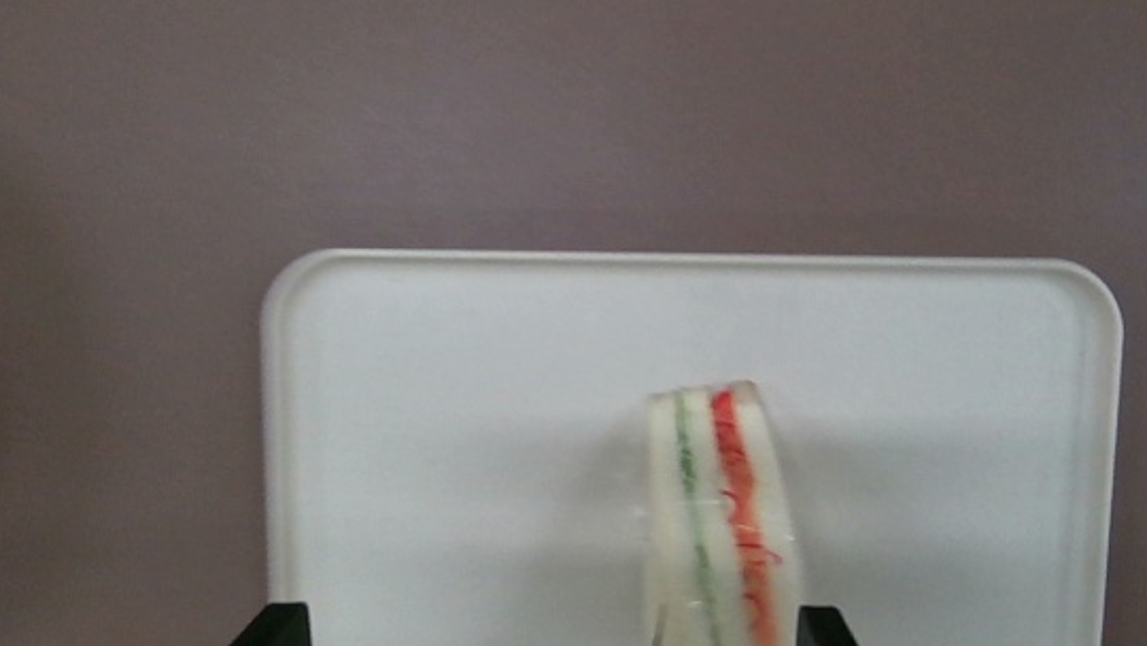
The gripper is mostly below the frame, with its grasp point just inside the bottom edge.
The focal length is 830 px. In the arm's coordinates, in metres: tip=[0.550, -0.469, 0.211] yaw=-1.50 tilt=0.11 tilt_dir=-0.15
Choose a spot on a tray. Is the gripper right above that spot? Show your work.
Tray: pixel (428, 468)
Spot straight below the gripper: (581, 442)
Gap right in the picture: about -0.070 m
Gap up in the picture: about -0.010 m
Picture right, in the arm's axes = (cos(yaw), sin(yaw)) = (cos(-1.50), sin(-1.50)) = (0.071, -0.997)
Picture up, in the arm's axes = (-sin(yaw), cos(yaw)) = (0.997, 0.071)
Move = gap right * picture right + gap up * picture up = -0.070 * (0.071, -0.997) + (-0.010) * (0.997, 0.071) = (-0.015, 0.069) m
New position = tip + move = (0.550, -0.469) + (-0.015, 0.069) = (0.535, -0.400) m
Length of the move = sqrt((-0.015)^2 + 0.069^2) = 0.071 m
Lined up (within 0.02 m)? 0.071 >= 0.02, so no
